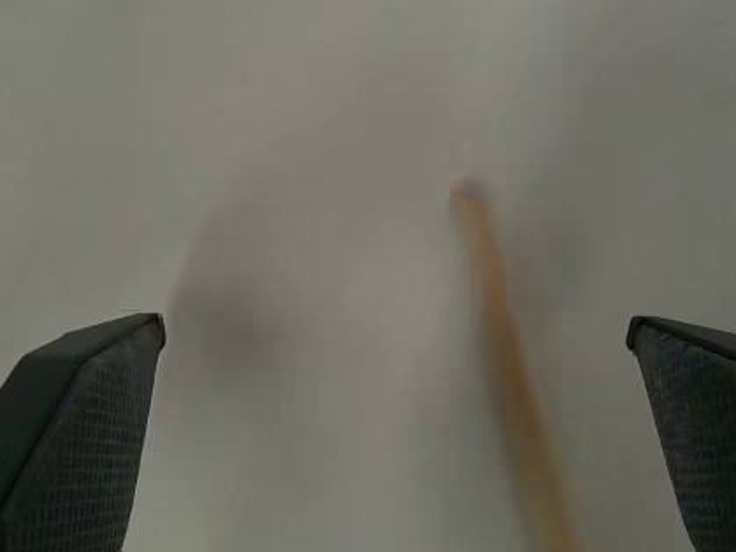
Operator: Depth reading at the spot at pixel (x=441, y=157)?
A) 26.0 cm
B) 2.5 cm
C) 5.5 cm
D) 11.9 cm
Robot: D
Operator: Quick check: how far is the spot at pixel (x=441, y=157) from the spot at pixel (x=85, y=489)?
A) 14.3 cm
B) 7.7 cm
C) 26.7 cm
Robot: B
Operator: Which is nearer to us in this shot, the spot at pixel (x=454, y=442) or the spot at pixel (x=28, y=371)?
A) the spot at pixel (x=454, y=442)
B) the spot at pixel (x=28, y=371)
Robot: B
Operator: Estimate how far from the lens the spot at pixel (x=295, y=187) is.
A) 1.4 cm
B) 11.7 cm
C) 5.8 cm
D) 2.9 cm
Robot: B
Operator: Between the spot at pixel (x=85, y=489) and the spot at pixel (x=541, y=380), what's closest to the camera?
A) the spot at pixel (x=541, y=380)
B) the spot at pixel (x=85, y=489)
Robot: B
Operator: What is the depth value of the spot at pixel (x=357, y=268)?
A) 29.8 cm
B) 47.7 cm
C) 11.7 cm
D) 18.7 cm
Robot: C
